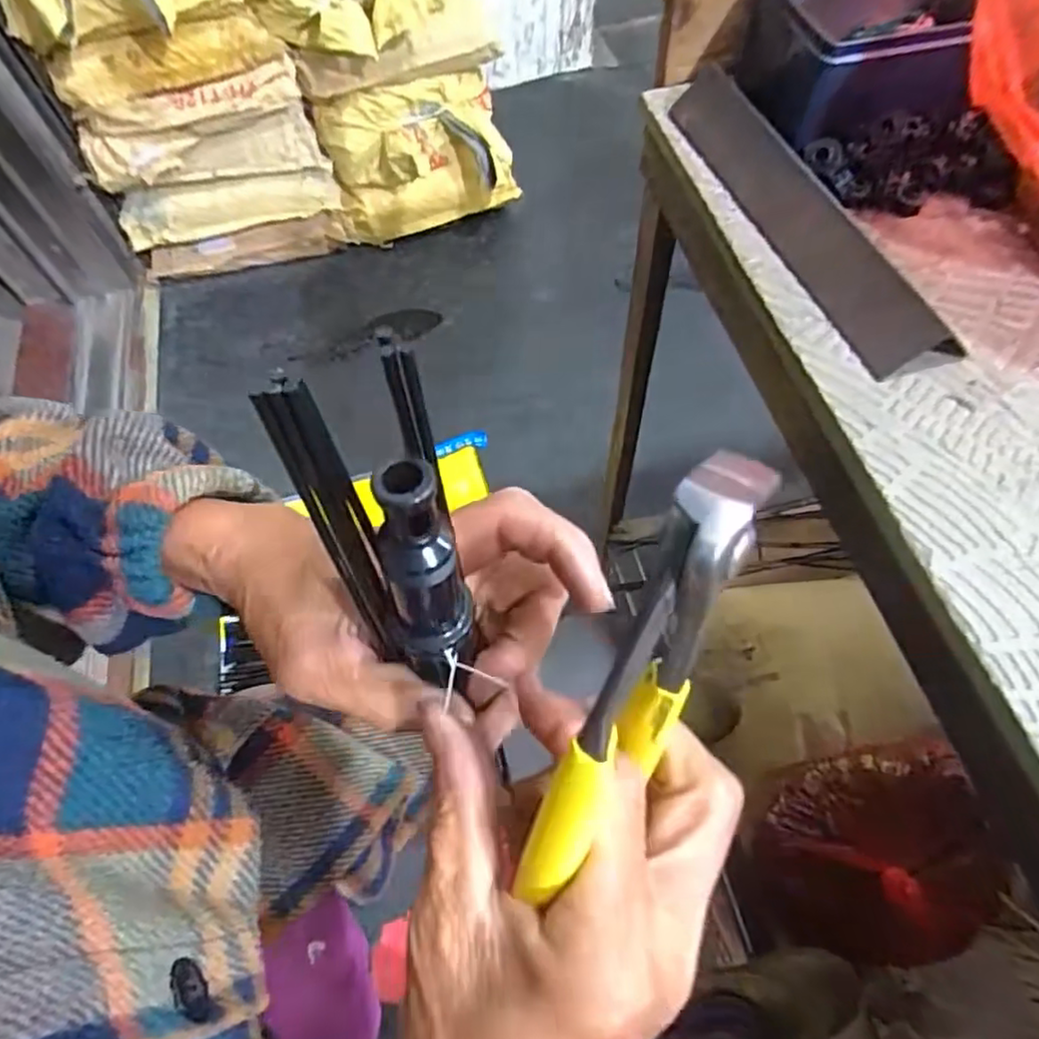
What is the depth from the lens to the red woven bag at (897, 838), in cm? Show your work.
Edges: (753, 864), (1010, 865)
Real size parallel to the image plane ≈ 30.7 cm
Size in the image = sqrt((1010 - 753)^2 + (865 - 864)^2) = 257 px
Focal length ≈ 640 px
Distance = focal length * real size / size in the image = 640 * 30.7 / 257 = 76.5 cm
